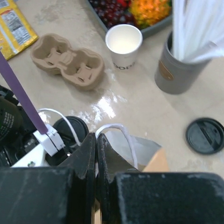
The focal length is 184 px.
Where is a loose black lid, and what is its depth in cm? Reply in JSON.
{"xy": [207, 135], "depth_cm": 45.8}
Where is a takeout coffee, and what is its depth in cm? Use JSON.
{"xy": [71, 133], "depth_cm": 39.9}
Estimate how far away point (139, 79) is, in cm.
53.3
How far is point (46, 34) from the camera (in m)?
0.529
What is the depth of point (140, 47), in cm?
56.3
